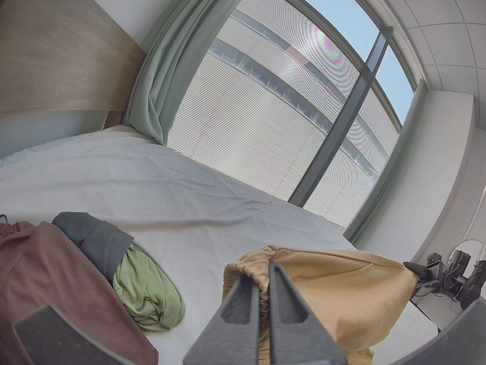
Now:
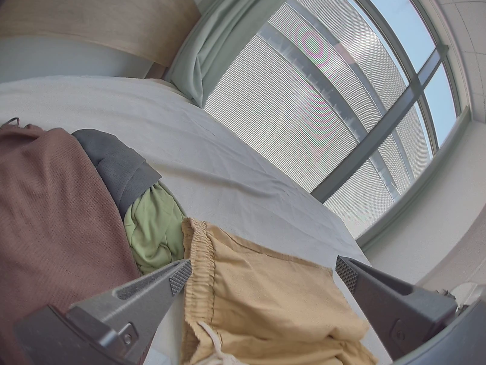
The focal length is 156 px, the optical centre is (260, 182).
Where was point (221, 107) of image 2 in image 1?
[183, 138]
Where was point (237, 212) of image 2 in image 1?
[209, 248]
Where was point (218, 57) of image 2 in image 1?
[170, 93]
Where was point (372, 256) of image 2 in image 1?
[363, 243]
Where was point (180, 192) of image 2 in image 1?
[154, 245]
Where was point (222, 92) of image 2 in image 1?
[180, 125]
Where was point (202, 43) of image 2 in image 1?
[152, 83]
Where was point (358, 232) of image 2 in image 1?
[344, 224]
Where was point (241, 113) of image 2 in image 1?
[203, 141]
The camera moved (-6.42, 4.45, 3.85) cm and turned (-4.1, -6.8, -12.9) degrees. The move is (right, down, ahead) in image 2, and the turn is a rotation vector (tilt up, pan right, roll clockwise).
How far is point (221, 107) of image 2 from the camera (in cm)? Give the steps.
In image 1: (183, 138)
Lens distortion: too large to triangulate
Estimated depth ≈ 101.1 cm
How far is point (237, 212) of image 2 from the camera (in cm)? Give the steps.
In image 1: (209, 248)
Lens distortion: too large to triangulate
Estimated depth ≈ 36.7 cm
